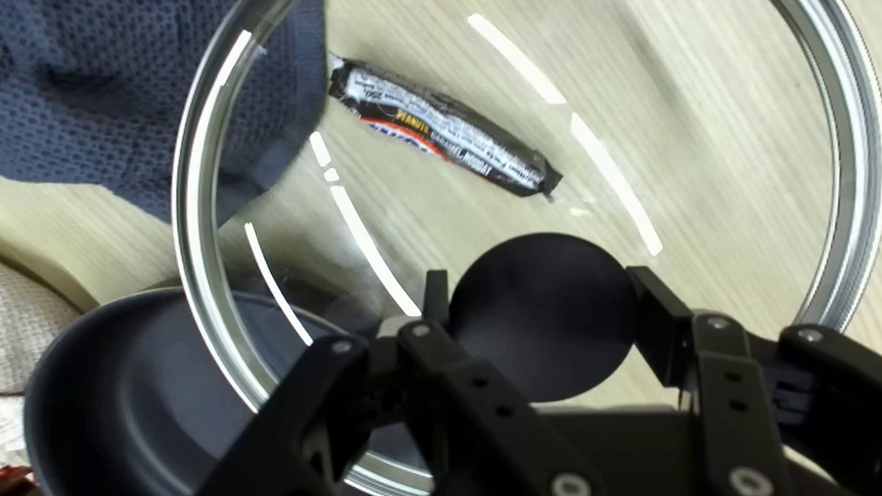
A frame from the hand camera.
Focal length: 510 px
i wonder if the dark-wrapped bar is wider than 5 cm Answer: no
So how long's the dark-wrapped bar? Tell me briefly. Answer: The true length of the dark-wrapped bar, not its pixel size, is 13.7 cm.
